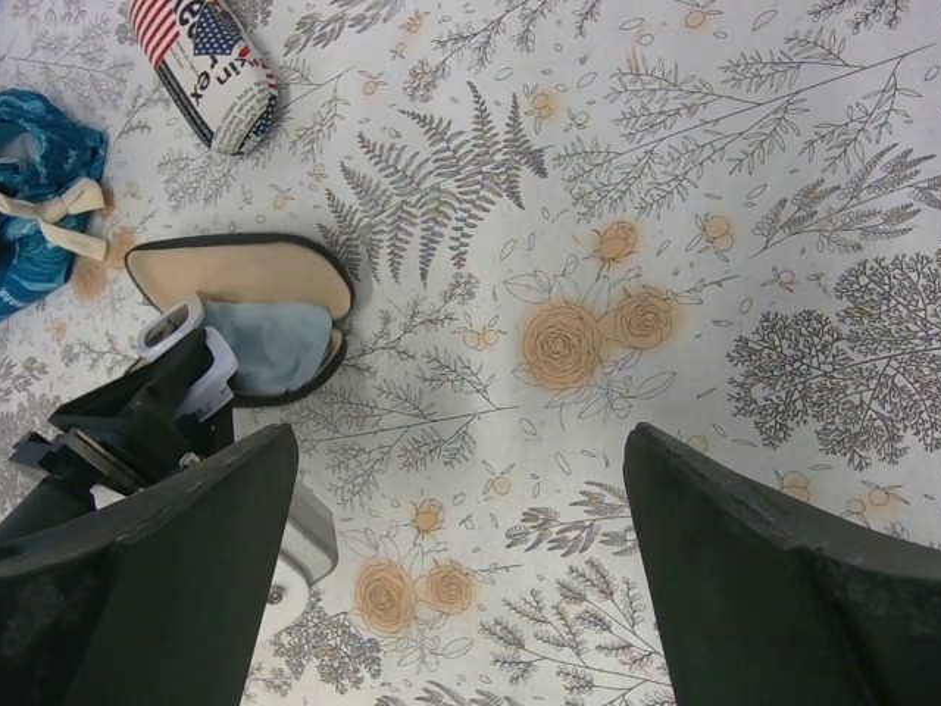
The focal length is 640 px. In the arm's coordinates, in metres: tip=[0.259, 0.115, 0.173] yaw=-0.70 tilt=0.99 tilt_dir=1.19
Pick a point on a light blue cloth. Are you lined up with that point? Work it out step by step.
Light blue cloth: at (274, 334)
Spot straight below the gripper: (617, 412)
Gap right in the image ≈ -0.189 m
Gap up in the image ≈ 0.042 m
Image right, in the arm's axes = (cos(yaw), sin(yaw)) = (cos(-0.70), sin(-0.70)) = (0.765, -0.644)
Image up, in the arm's axes = (-sin(yaw), cos(yaw)) = (0.644, 0.765)
Move = gap right · image right + gap up · image up = -0.189 · (0.765, -0.644) + 0.042 · (0.644, 0.765) = (-0.118, 0.154) m
New position = tip + move = (0.259, 0.115) + (-0.118, 0.154) = (0.141, 0.269) m
Length of the move = √((-0.118)² + 0.154²) = 0.194 m
Lined up (within 0.02 m)? 0.194 ≥ 0.02, so no
